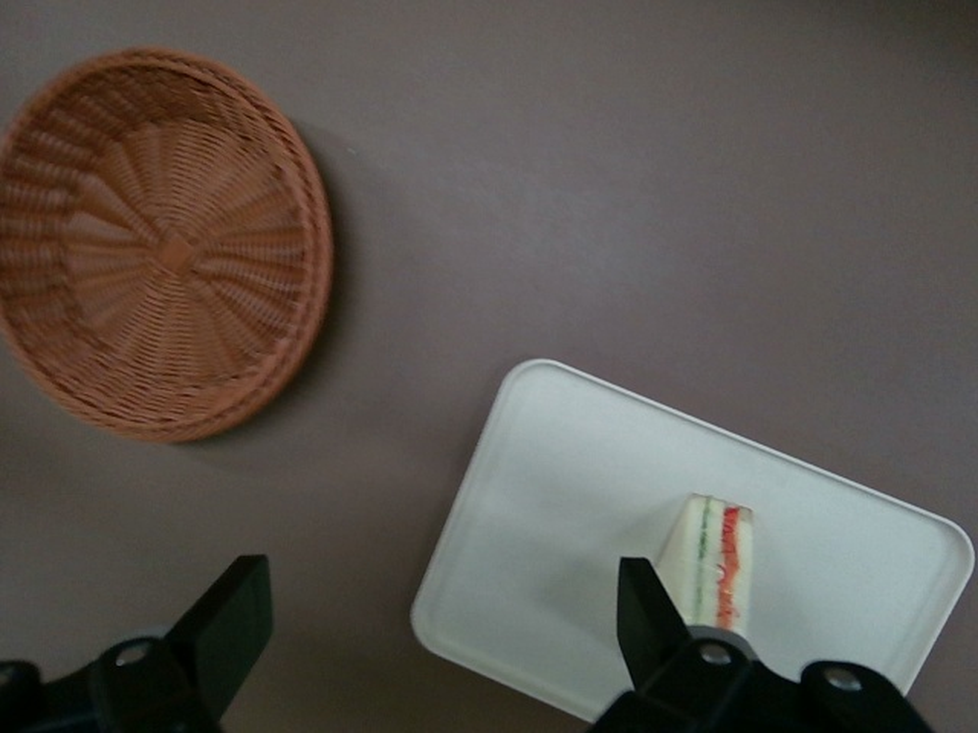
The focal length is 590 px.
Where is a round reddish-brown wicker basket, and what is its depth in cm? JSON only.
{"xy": [168, 240], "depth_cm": 48.6}
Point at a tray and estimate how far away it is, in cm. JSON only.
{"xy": [582, 474], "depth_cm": 47.5}
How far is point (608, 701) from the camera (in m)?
0.487
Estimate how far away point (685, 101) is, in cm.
44.3
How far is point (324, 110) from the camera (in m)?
0.475
